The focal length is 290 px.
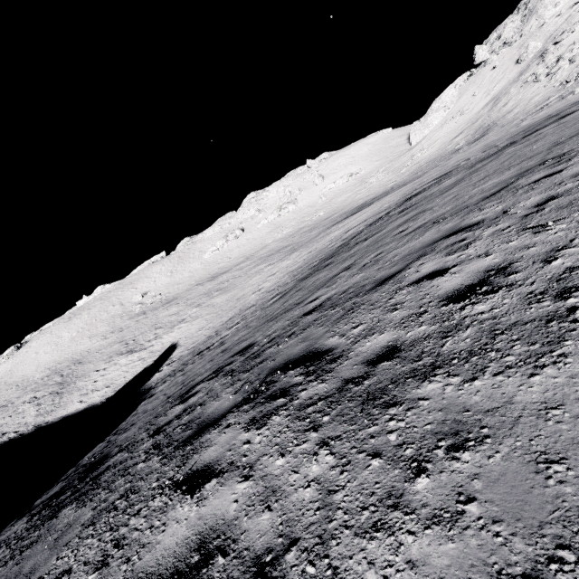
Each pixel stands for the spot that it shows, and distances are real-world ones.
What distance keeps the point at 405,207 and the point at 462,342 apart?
50.3 feet

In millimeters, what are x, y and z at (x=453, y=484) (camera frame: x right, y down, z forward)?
(882, 1048, 1556)

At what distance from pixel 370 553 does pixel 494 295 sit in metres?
2.78

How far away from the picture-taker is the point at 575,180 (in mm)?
4863

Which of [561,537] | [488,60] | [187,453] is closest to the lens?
[561,537]

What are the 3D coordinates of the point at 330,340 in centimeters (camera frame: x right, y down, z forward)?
(62, 77, 435)

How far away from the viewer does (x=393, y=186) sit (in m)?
44.7

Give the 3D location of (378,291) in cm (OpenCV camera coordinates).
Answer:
(158, 4, 514)

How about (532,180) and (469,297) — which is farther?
(532,180)

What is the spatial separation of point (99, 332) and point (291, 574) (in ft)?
221

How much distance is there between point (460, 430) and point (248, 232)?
249 feet

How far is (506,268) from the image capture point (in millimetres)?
3518

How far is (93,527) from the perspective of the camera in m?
3.24

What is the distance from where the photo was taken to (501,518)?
1309mm

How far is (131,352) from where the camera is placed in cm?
3722

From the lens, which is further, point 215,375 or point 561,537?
point 215,375

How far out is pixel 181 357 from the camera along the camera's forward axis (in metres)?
24.8

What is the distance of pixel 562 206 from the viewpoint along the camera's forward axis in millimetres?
4223

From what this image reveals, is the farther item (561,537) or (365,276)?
(365,276)

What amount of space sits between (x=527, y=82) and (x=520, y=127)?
2086 centimetres

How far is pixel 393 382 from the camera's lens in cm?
267

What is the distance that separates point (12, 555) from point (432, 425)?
6190mm

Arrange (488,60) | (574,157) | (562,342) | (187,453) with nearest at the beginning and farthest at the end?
(562,342) < (187,453) < (574,157) < (488,60)
